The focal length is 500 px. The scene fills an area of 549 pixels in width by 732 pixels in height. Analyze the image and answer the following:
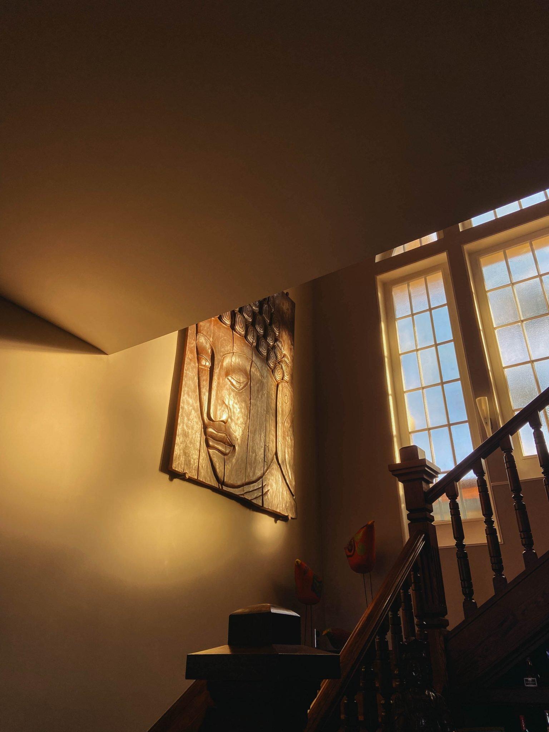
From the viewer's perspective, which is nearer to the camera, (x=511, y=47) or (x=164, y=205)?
(x=511, y=47)

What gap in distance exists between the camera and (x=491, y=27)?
1312 millimetres

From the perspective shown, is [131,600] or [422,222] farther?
[131,600]

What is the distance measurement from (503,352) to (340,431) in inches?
66.8

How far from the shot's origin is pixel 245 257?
2049 mm

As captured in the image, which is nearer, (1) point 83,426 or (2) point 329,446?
(1) point 83,426

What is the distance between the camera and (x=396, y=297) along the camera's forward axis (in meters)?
5.46

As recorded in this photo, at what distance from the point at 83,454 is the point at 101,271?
1.05 metres

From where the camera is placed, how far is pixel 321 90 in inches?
57.4

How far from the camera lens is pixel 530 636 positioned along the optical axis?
2.23 meters

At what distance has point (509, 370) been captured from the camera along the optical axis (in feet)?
14.8

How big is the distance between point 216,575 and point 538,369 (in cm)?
317

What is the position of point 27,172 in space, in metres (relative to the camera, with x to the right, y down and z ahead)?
(-0.81, -0.64, 1.66)

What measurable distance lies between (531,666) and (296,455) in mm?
2677

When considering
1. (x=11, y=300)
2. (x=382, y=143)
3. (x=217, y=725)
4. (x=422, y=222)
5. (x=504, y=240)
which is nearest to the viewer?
(x=217, y=725)

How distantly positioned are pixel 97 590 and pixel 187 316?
4.73 ft

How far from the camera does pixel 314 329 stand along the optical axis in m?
5.73

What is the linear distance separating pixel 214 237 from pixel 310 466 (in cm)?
338

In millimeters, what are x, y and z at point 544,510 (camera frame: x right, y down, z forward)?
(2028, 1087, 3771)

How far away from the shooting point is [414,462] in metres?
2.83

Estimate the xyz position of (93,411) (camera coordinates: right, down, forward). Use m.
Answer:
(-0.99, 0.25, 2.75)

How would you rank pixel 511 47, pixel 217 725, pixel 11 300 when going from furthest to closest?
pixel 11 300 > pixel 511 47 > pixel 217 725

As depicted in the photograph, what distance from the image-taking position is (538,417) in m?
2.69
